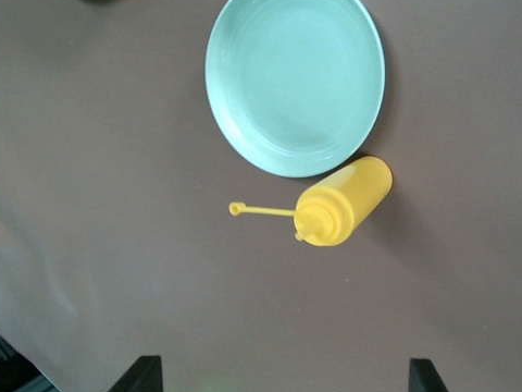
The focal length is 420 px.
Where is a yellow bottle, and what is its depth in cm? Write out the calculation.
Location: (331, 207)
Edges: (309, 187), (329, 245)
Size in the image = √((329 - 309)² + (245 - 187)²) = 61 px
Actual size ≈ 4.6 cm
Distance = focal length · actual size / size in the image = 420 · 4.6 / 61 = 31.7 cm
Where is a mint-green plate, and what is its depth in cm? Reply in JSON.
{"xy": [295, 73], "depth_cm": 43.6}
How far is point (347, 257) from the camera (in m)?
0.481
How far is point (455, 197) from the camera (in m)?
0.412
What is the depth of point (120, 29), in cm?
51.5
